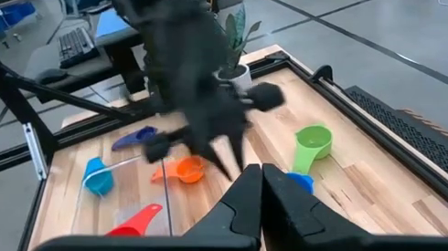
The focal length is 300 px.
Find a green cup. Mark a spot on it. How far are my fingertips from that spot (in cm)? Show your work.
Where the fingertips would meet: pixel (260, 178), depth ≈ 10.9 cm
Green cup: pixel (314, 135), depth ≈ 61.8 cm
Forward = object depth - fingertip depth = 61.8 - 10.9 = 50.9 cm
Right of the fingertips ≈ 16.2 cm
Down from the fingertips ≈ -0.2 cm
Straight-line distance = sqrt(forward^2 + right^2 + down^2) = sqrt(50.9^2 + 16.2^2 + (-0.2)^2) = 53.4 cm
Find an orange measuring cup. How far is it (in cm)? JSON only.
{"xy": [185, 169], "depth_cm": 64.3}
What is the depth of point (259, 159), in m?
0.648
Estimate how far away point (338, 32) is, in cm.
339.9
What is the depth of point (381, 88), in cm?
238.9
